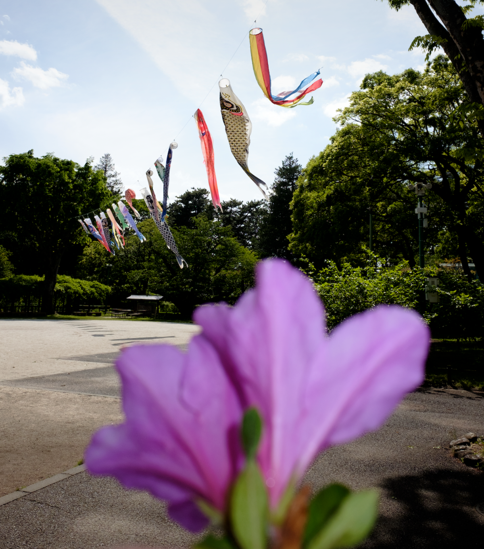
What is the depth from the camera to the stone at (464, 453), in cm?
548.0
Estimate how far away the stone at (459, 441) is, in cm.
585.2
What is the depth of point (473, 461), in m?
5.273
